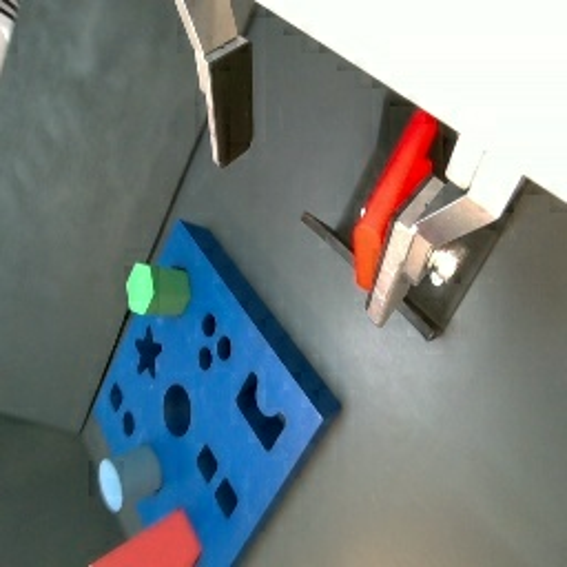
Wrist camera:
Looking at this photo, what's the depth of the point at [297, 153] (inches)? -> 14.7 inches
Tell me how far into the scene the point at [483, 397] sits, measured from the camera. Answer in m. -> 0.277 meters
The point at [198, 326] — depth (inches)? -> 14.4 inches
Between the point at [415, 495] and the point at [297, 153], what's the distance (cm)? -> 27.2 centimeters
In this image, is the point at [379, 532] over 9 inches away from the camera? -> yes
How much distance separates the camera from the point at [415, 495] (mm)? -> 298 millimeters
